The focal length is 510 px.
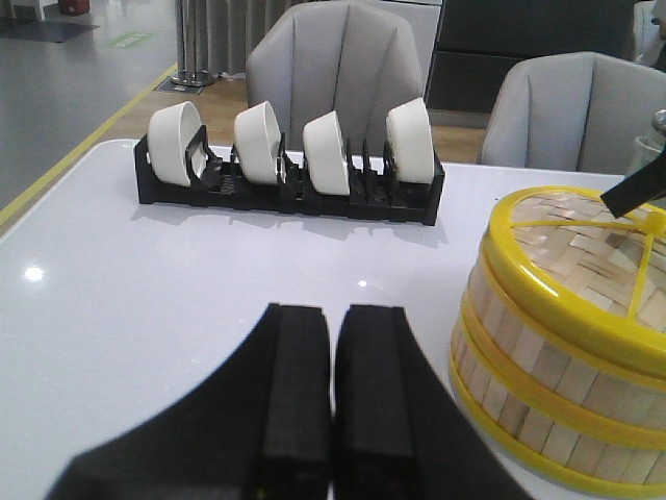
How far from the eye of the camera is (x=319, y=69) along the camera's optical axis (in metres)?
1.473

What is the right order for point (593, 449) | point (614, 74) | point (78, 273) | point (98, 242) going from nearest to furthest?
point (593, 449), point (78, 273), point (98, 242), point (614, 74)

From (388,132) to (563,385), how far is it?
0.435 metres

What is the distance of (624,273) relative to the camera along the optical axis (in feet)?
1.134

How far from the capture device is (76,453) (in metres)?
0.367

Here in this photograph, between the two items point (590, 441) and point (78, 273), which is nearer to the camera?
point (590, 441)

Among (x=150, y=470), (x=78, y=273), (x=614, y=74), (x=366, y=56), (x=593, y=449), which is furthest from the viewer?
(x=366, y=56)

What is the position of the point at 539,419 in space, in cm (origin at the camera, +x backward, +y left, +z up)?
(-37.1, -14.8, -13.9)

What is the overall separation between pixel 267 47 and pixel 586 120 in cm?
82.7

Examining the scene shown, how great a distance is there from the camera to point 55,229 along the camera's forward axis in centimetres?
61.3

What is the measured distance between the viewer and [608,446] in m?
0.352

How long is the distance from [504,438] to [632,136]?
2.871 feet

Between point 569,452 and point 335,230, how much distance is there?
0.379 meters

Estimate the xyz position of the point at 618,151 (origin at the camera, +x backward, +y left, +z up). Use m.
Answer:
(-1.055, -0.584, 0.154)

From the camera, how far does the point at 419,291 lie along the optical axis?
0.575 m

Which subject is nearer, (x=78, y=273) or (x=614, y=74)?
(x=78, y=273)

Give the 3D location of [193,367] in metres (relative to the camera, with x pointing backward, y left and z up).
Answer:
(-0.448, 0.123, -0.123)

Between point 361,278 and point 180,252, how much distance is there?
213 millimetres

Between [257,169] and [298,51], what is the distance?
0.878 metres

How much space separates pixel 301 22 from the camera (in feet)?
4.703

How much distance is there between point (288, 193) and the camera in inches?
27.12

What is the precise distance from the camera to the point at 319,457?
2.77 inches
